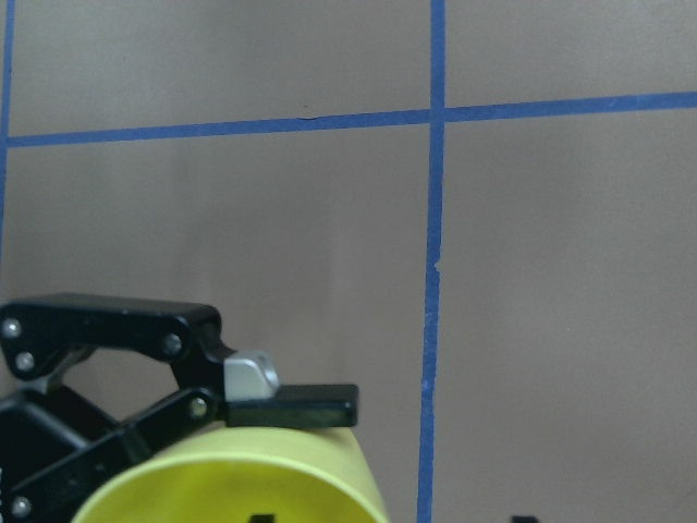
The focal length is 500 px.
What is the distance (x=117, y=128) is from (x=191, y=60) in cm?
8.7

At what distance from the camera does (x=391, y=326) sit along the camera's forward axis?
0.35 meters

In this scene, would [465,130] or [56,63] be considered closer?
[465,130]

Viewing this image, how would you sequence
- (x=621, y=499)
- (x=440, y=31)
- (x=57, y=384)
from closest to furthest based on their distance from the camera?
(x=57, y=384) < (x=621, y=499) < (x=440, y=31)

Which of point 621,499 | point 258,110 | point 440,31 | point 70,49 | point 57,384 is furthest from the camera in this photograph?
point 70,49

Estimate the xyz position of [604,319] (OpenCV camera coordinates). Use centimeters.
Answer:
(15.9, 3.7, 31.2)

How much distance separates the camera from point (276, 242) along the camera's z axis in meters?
0.38

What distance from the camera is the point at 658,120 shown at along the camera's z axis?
308mm

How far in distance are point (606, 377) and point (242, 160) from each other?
0.30 meters

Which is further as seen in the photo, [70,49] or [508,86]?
[70,49]

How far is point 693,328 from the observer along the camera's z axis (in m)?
0.30

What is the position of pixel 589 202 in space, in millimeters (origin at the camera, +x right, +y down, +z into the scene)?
(152, -36, 317)

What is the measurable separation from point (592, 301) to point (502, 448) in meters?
0.11

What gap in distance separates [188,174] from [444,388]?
25.6cm

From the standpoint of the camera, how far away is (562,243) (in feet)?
1.05

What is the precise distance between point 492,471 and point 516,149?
211 mm

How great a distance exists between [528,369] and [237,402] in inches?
8.90

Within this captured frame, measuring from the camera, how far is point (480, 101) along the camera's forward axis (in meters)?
0.34

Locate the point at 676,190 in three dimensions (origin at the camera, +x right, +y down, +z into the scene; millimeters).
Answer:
(199, -42, 304)

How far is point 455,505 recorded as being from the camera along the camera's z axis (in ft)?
1.10

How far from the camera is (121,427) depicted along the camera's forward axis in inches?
6.20

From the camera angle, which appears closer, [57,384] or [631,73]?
[57,384]

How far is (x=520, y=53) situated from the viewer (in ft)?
1.09
